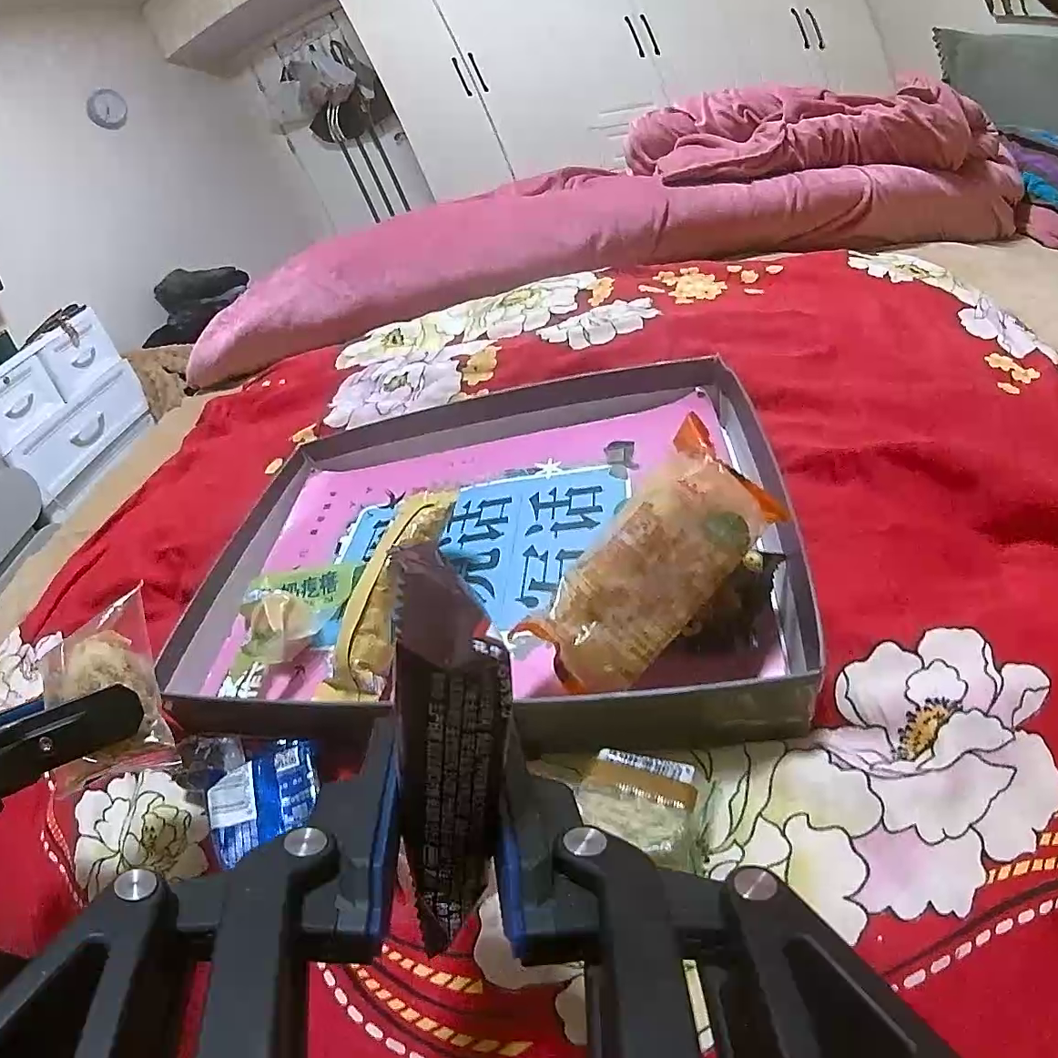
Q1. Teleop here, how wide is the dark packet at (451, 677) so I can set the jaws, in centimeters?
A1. 1.7

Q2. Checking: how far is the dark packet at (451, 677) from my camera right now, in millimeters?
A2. 83

